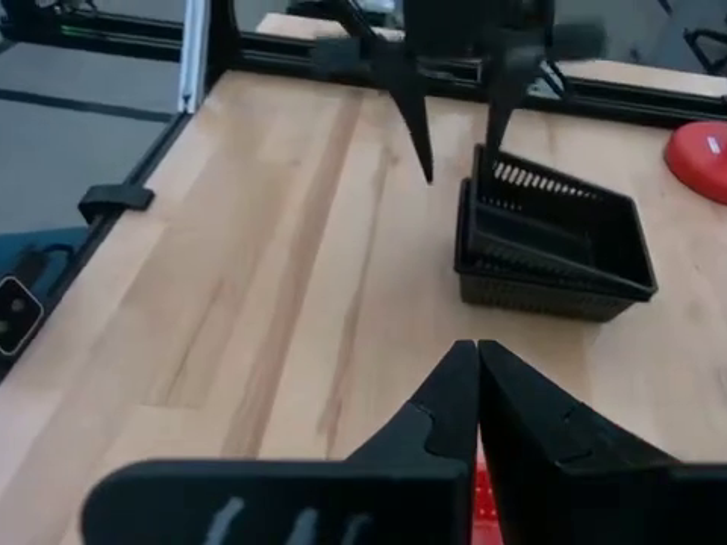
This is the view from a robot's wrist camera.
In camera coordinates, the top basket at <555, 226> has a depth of 453 mm.
